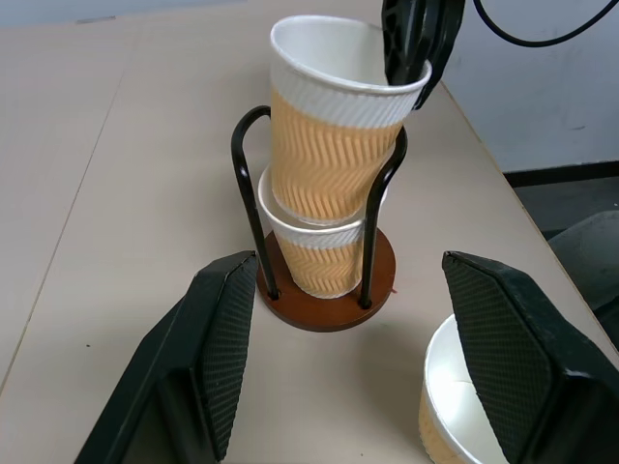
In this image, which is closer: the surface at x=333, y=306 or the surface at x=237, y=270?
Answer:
surface at x=237, y=270
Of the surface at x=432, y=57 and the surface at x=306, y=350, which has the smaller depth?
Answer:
surface at x=432, y=57
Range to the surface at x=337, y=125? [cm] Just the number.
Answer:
15.8
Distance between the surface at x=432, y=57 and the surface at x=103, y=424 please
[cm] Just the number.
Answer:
17.6
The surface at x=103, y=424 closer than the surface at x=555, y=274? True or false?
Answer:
True
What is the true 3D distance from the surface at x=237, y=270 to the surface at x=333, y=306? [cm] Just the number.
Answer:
18.5
